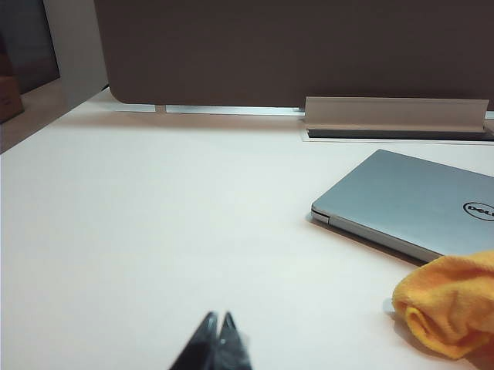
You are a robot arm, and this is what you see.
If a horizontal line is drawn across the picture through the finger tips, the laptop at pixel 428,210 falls above it.
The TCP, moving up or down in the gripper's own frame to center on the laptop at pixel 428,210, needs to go 14.0cm down.
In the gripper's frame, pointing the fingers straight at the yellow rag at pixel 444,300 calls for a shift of 15.1cm right and 12.3cm down.
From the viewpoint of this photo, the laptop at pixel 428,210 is 40.3cm away.
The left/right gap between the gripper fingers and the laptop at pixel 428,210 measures 20.6cm right.
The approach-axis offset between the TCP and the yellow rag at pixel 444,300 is 12.5cm.
